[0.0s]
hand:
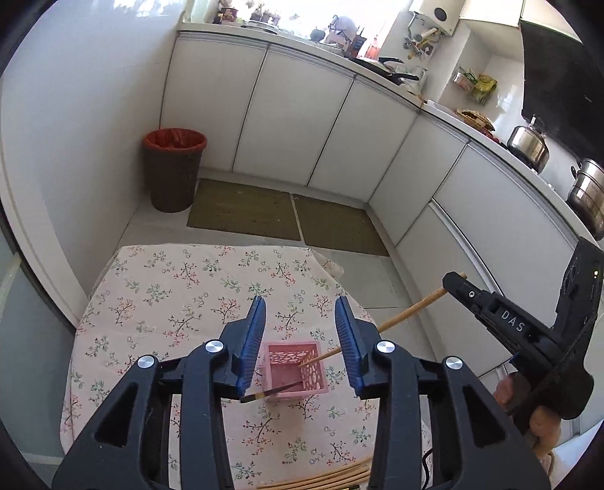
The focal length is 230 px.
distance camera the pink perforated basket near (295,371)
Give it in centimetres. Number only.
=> 33.8
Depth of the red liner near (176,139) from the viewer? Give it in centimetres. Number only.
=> 82.4
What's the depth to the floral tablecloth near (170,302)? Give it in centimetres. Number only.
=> 36.7
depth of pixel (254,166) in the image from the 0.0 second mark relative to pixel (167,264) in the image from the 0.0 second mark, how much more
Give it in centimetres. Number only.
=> 69.0
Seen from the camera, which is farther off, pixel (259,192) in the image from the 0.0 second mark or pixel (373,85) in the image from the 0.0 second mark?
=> pixel (259,192) in the image from the 0.0 second mark
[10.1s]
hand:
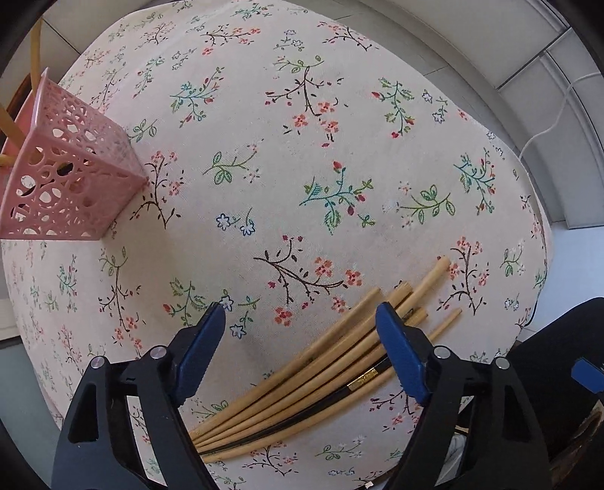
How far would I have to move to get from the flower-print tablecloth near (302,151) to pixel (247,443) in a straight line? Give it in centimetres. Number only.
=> 21.1
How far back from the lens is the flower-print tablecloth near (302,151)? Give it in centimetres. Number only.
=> 13.2
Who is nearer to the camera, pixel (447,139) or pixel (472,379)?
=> pixel (472,379)
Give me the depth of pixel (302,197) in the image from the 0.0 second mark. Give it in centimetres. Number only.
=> 130.4
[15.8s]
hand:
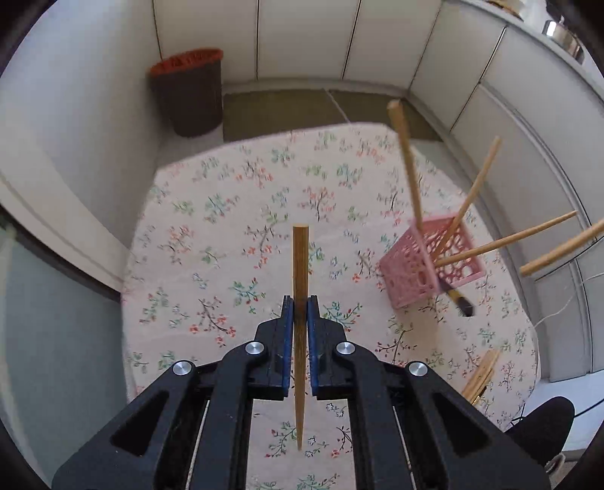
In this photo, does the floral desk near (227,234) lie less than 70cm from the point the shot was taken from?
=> yes
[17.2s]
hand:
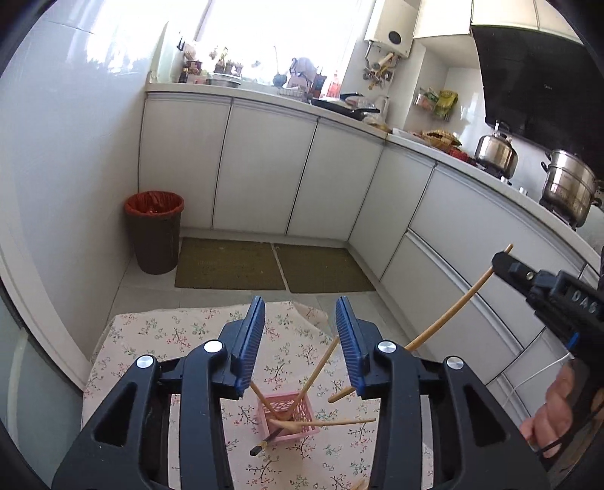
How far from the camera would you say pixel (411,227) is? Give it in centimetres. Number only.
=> 96.3
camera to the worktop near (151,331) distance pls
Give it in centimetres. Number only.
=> 40.2
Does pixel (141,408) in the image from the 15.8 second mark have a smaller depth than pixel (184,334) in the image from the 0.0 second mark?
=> yes
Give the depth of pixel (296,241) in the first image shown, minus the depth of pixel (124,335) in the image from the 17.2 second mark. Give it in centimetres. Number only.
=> 65.8
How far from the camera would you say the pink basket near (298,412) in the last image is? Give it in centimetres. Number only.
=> 29.8
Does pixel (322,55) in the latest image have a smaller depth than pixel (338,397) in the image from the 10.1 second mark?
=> no
